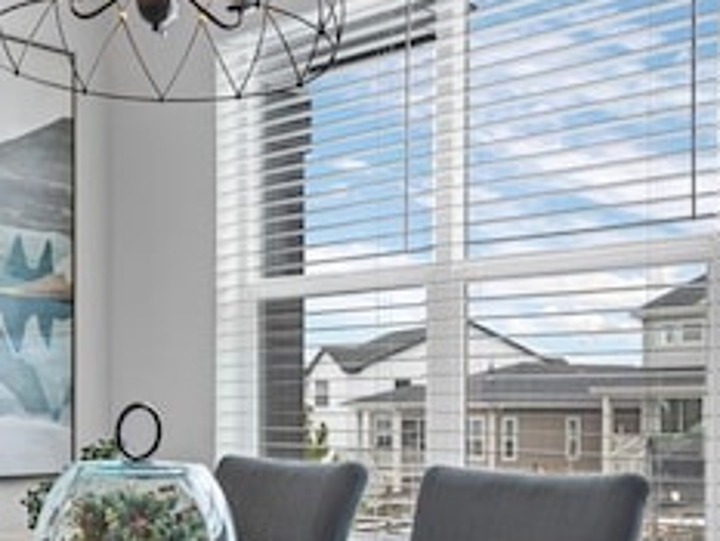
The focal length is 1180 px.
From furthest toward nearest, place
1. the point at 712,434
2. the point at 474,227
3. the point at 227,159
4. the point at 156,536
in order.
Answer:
1. the point at 227,159
2. the point at 474,227
3. the point at 712,434
4. the point at 156,536

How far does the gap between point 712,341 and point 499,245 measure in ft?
2.33

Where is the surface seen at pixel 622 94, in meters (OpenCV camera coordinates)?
(0.66, -0.44, 3.08)

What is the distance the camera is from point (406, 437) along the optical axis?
3533 mm

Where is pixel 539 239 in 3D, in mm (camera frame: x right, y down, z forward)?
(482, -77, 3232)

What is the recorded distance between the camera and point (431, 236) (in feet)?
11.5

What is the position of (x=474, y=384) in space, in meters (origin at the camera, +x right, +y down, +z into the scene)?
(0.33, 0.33, 3.38)

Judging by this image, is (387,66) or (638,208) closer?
(638,208)

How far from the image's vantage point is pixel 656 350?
2975mm

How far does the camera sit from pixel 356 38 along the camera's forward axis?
381 centimetres

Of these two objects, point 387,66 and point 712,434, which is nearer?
point 712,434

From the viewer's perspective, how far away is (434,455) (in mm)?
3430

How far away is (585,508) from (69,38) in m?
3.02

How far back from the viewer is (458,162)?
3.46 metres

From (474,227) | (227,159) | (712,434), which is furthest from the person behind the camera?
(227,159)

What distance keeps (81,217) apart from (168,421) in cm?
83

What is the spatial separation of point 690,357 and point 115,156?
8.02 ft

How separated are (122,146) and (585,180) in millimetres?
2007

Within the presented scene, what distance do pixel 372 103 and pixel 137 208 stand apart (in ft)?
3.67

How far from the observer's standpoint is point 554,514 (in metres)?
2.30

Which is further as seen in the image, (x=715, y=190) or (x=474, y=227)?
(x=474, y=227)

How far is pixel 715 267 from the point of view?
286 centimetres

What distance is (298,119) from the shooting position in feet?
13.0
